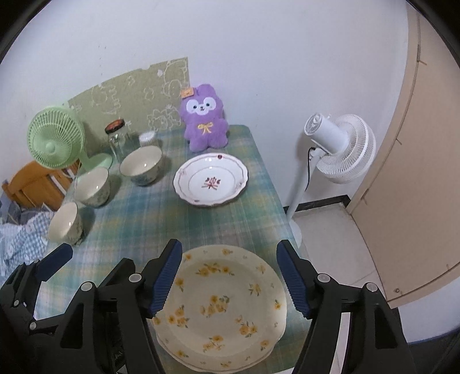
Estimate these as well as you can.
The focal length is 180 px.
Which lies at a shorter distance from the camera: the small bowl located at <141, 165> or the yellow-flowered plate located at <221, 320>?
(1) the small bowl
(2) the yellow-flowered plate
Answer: 2
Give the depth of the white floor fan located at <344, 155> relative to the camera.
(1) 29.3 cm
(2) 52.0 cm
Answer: 2
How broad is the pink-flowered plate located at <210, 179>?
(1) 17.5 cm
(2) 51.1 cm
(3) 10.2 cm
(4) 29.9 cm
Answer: 1
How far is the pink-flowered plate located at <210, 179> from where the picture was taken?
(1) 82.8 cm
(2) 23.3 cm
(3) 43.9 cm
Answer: 3
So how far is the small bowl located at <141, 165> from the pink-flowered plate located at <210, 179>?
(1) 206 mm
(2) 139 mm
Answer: 1
